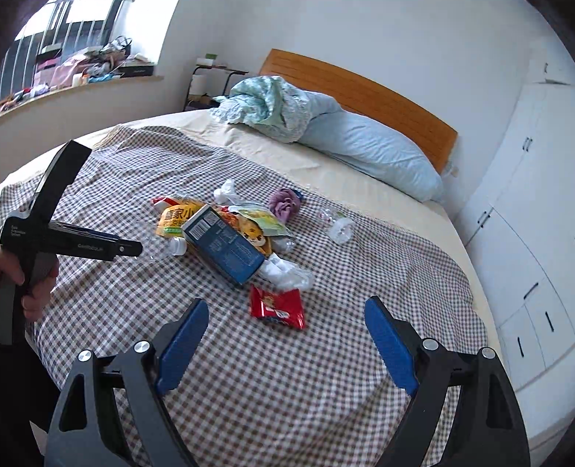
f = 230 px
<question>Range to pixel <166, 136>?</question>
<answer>0.62m</answer>
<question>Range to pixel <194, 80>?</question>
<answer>1.45m</answer>
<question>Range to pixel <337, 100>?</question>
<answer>1.54m</answer>
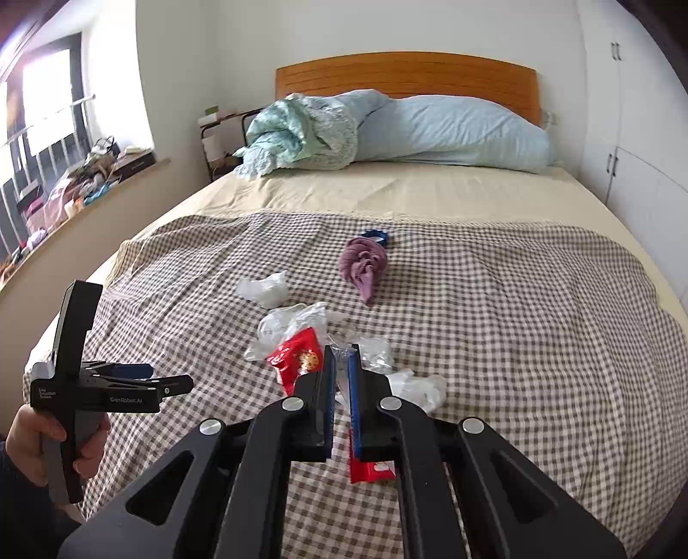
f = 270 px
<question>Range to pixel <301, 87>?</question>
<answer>1.38m</answer>
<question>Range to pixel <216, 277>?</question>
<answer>0.45m</answer>
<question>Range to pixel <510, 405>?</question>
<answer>0.23m</answer>
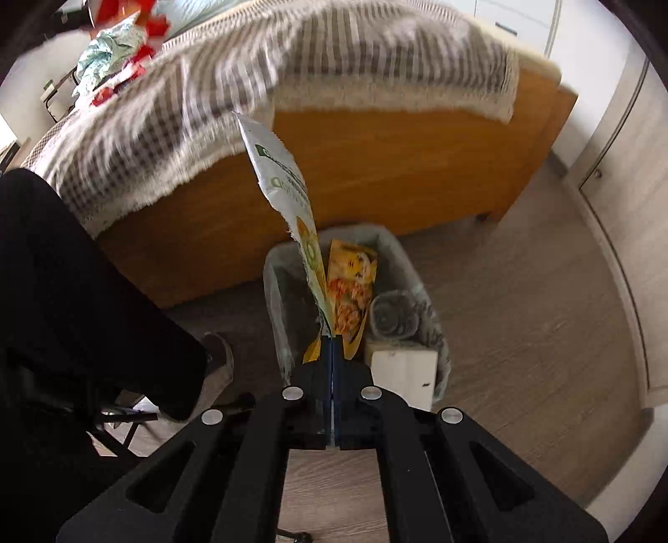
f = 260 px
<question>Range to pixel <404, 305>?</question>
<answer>0.34m</answer>
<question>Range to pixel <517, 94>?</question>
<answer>0.20m</answer>
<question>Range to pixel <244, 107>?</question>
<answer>0.16m</answer>
